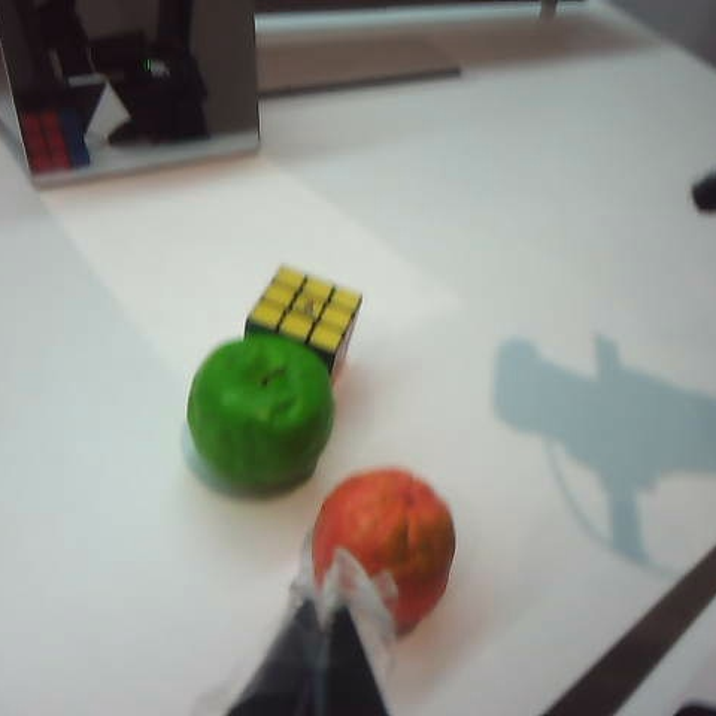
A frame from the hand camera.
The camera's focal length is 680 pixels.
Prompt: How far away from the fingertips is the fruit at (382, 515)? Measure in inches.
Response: ~8.8 inches

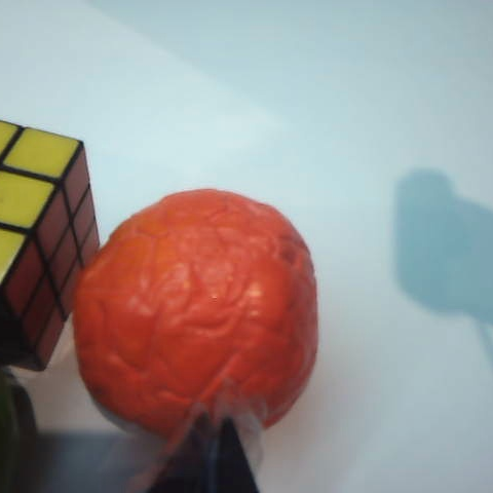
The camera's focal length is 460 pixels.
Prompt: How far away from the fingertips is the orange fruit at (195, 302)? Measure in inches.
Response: ~1.2 inches

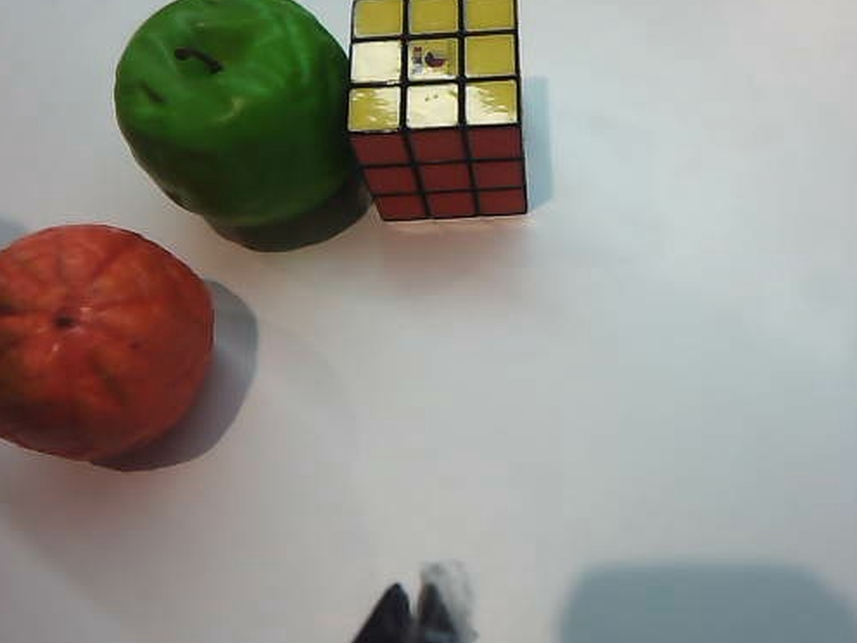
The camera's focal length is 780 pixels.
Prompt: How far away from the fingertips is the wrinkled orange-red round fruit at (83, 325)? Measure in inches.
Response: ~6.6 inches

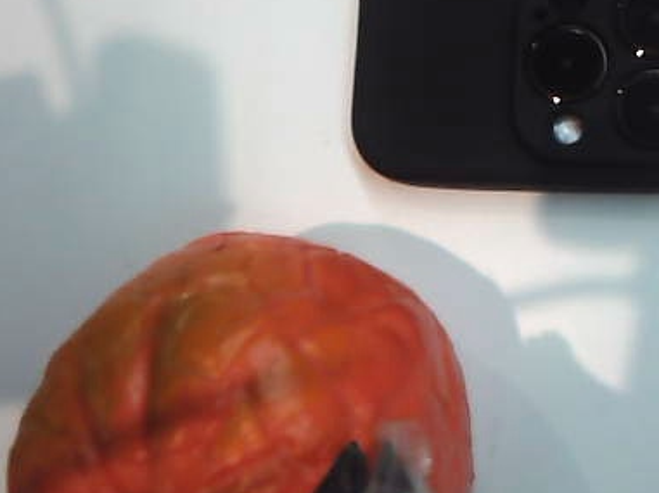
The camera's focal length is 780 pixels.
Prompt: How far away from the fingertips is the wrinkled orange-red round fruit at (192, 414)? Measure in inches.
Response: ~1.0 inches

